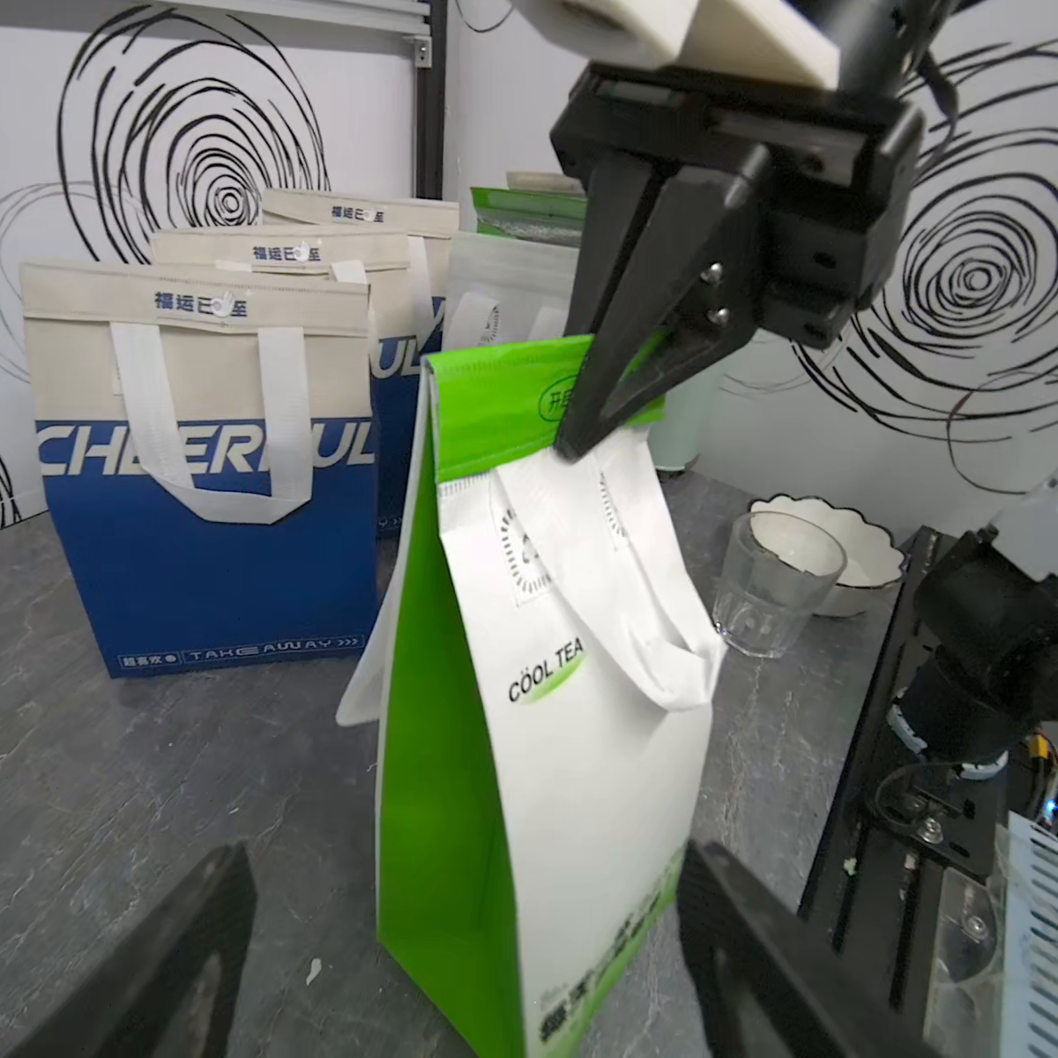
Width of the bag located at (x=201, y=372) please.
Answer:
0.195 meters
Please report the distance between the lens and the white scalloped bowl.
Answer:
0.519 meters
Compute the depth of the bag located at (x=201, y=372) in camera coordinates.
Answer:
0.357 meters
